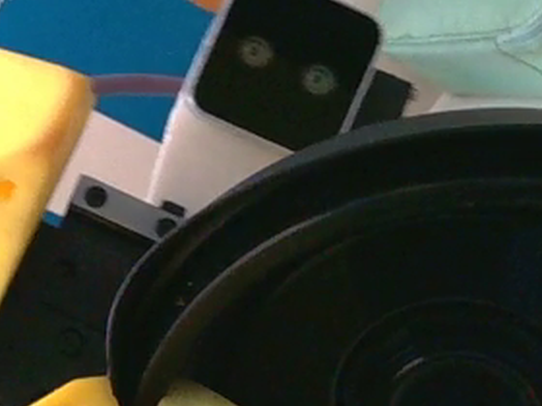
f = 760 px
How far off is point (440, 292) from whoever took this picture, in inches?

3.8 in

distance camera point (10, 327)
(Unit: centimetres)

16.3 cm

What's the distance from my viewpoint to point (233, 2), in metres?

0.198 m

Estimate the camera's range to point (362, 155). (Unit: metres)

0.080 m

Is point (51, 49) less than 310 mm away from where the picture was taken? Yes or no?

no

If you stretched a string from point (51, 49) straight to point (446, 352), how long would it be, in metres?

0.695 m

